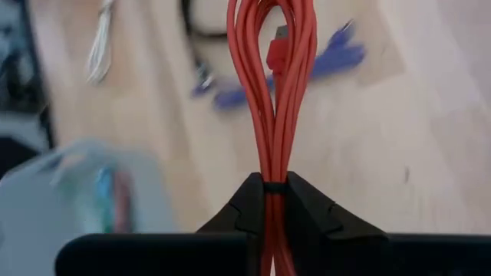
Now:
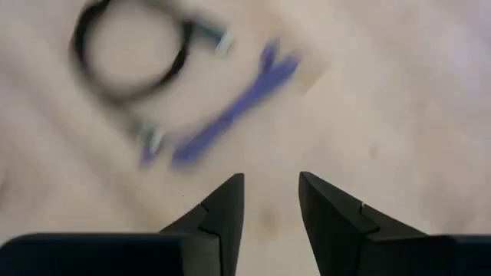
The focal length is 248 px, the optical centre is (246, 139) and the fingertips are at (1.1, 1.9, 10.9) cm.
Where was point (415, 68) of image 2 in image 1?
out of view
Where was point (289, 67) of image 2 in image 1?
[355, 55]
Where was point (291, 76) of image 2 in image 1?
[356, 65]
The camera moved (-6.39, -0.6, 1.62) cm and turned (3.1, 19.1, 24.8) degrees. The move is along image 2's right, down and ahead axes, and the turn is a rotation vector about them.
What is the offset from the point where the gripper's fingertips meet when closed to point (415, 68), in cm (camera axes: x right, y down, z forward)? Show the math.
In image 1: out of view, so can't triangulate
Depth by eye ≈ 26.6 cm
Right of the camera ≈ 18.4 cm
Down from the camera ≈ -7.7 cm
Offset = (right, down, depth) − fingertips = (18.4, -7.7, 26.6) − (1.1, 1.9, 10.9) = (17.3, -9.6, 15.7) cm
Between the fingers? no
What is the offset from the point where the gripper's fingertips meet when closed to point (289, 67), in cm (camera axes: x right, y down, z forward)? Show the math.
In image 1: (355, 55)
Lens distortion: small
Corrected for the turn = (355, 55) rotated by (-3.1, -19.1, -24.8) degrees = (229, 56)
Parallax in x = 229 − 289 = -60 px
Pixels from centre = 229 − 246 = -17 px
Depth = (focal length × move right − pixels from centre × move ahead) ÷ parallax = (248 × (-6.39) − (-17) × 1.62) ÷ (-60) = (-1584.72 − (-27.54)) ÷ (-60) = -1557.18 ÷ (-60) = 26.0 cm
Right of the camera = (x − centre x) × depth ÷ focal length = (289 − 246) × 26.0 ÷ 248 = 4.5 cm
Down from the camera = (y − centre y) × depth ÷ focal length = (67 − 139) × 26.0 ÷ 248 = -7.5 cm
Offset = (right, down, depth) − fingertips = (4.5, -7.5, 26.0) − (1.1, 1.9, 10.9) = (3.4, -9.4, 15.1) cm
Between the fingers? no
